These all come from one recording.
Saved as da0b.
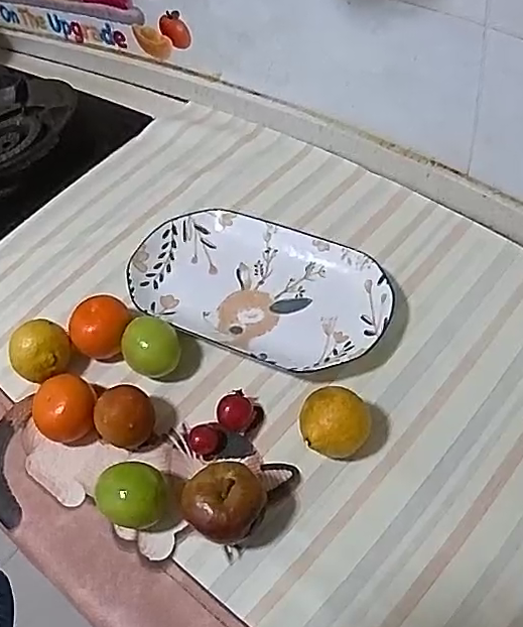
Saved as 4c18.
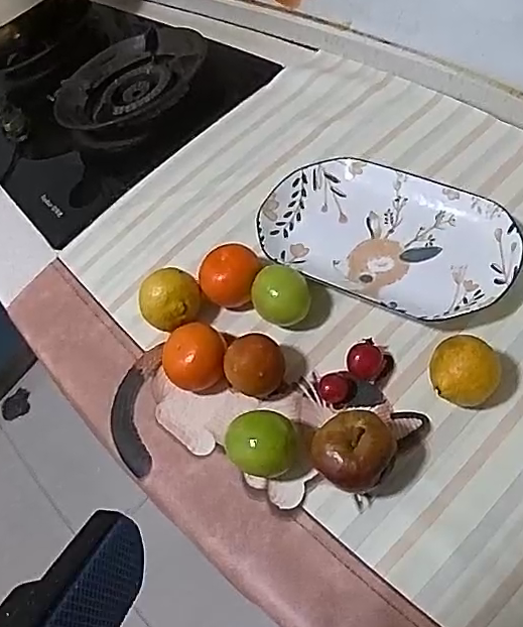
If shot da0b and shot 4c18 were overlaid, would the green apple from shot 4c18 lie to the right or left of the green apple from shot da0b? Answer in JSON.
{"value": "right"}
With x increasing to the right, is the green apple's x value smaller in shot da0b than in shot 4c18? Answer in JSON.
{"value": "yes"}
